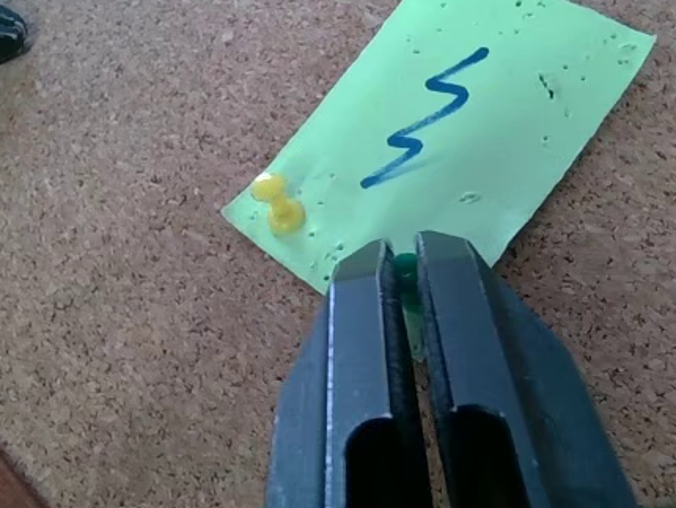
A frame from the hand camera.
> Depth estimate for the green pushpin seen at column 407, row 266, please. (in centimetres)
Close to 10.2cm.
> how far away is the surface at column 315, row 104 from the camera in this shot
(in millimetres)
Roughly 144mm from the viewpoint.
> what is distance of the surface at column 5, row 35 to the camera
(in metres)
0.160m or so.
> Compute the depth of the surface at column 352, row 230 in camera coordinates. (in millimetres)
Looks like 128mm.
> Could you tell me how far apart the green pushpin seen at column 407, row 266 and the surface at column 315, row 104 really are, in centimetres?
5.8cm
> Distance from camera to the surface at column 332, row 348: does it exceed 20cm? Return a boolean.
false
